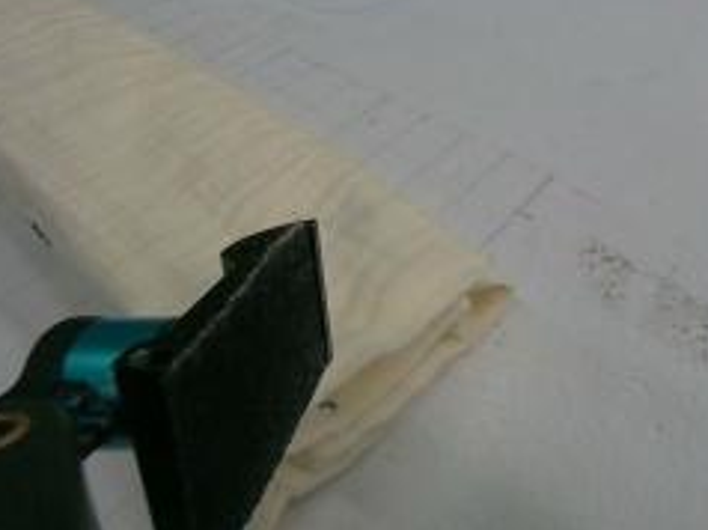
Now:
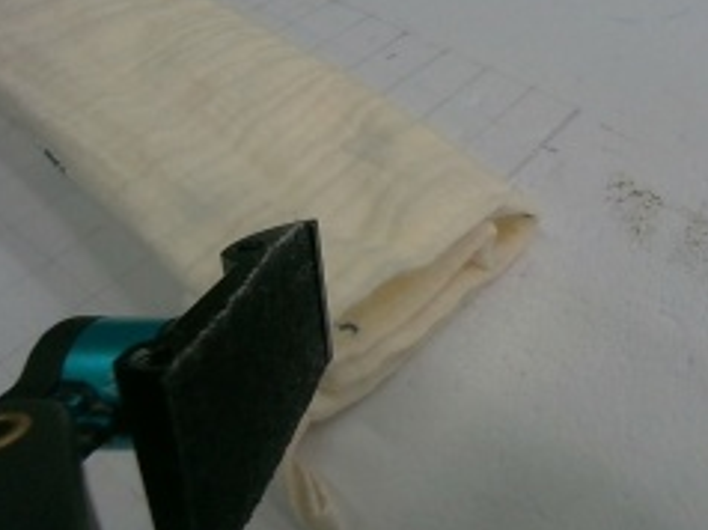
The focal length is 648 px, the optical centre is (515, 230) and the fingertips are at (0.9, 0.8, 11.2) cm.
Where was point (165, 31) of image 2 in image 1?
[164, 106]
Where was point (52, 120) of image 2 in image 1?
[52, 195]
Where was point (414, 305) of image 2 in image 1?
[392, 379]
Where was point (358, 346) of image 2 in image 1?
[336, 423]
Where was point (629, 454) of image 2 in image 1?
[600, 523]
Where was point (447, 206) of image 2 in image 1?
[424, 285]
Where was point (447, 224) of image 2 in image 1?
[424, 303]
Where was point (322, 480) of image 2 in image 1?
out of view
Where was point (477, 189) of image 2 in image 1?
[453, 264]
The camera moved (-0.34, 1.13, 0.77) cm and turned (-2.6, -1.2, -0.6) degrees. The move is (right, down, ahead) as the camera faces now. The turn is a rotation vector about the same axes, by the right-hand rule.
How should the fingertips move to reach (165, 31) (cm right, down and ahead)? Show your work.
In image 1: (164, 106)
Lens distortion: small
Corrected for the turn = (164, 106) rotated by (2.6, 1.2, 0.6) degrees = (179, 73)
Shift in y = 73 − 31 = 42 px
Pixels from centre = 73 − 230 = -157 px
Depth = (focal length × move down − pixels from centre × move ahead) ÷ shift = (648 × 1.13 − (-157) × 0.77) ÷ 42 = (732.24 − (-120.89)) ÷ 42 = 853.13 ÷ 42 = 20.3 cm
Right of the camera ≈ -11.1 cm
Down from the camera ≈ -6.3 cm
Offset = (right, down, depth) − fingertips = (-11.1, -6.3, 20.3) − (0.9, 0.8, 11.2) = (-12.0, -7.1, 9.1) cm
Between the fingers? no
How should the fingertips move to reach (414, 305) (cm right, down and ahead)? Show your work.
In image 1: (392, 379)
Lens distortion: small
Corrected for the turn = (392, 379) rotated by (2.6, 1.2, 0.6) degrees = (406, 347)
Shift in y = 347 − 305 = 42 px
Pixels from centre = 347 − 230 = 117 px
Depth = (focal length × move down − pixels from centre × move ahead) ÷ shift = (648 × 1.13 − 117 × 0.77) ÷ 42 = (732.24 − 90.09) ÷ 42 = 642.15 ÷ 42 = 15.3 cm
Right of the camera = (x − centre x) × depth ÷ focal length = (414 − 515) × 15.3 ÷ 648 = -2.4 cm
Down from the camera = (y − centre y) × depth ÷ focal length = (305 − 230) × 15.3 ÷ 648 = 1.8 cm
Offset = (right, down, depth) − fingertips = (-2.4, 1.8, 15.3) − (0.9, 0.8, 11.2) = (-3.3, 1.0, 4.1) cm
Between the fingers? no
